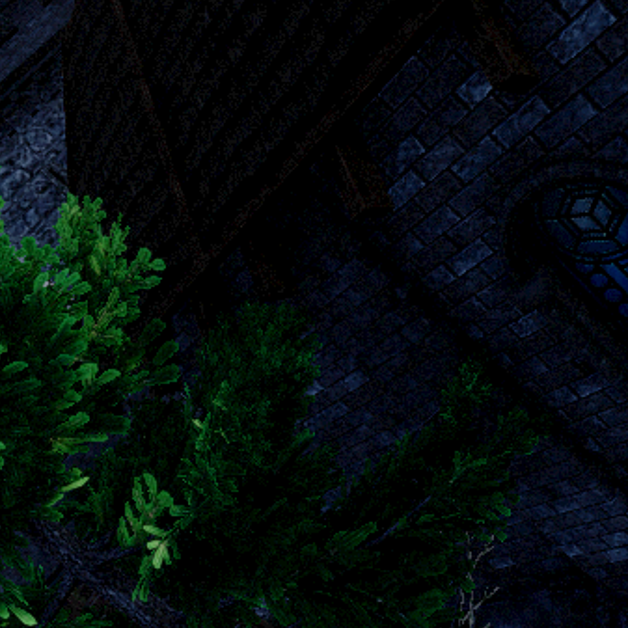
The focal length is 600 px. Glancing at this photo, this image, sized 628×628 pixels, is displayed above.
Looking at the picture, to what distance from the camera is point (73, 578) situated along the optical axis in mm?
3907

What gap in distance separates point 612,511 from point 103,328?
456 cm

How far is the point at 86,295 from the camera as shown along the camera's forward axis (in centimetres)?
387

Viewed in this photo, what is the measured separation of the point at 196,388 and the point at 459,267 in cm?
216

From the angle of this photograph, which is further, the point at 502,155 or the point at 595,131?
the point at 502,155

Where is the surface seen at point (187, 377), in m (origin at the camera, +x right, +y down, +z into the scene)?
(-1.43, 0.67, 7.71)

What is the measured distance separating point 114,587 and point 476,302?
3061 millimetres

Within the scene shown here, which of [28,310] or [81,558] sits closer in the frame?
[28,310]

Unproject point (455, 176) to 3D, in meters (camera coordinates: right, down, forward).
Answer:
(1.05, -1.03, 4.19)

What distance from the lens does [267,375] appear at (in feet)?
10.5

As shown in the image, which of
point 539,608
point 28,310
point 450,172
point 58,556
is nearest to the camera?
point 28,310

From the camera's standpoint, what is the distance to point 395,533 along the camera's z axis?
363 centimetres

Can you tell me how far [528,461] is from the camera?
5.45m

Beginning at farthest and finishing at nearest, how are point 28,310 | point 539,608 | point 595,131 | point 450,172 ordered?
point 539,608 → point 450,172 → point 595,131 → point 28,310

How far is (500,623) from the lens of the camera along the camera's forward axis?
592 centimetres

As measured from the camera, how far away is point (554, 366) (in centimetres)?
488

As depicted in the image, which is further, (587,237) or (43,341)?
(587,237)

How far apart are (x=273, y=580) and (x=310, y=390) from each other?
11.7 ft

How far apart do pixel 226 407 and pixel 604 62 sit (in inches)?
113

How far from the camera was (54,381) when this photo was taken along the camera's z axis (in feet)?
10.2

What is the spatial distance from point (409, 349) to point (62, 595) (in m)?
2.86

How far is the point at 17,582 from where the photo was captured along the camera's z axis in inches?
1012

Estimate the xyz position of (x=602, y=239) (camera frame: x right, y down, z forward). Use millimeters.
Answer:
(2257, -580, 4315)
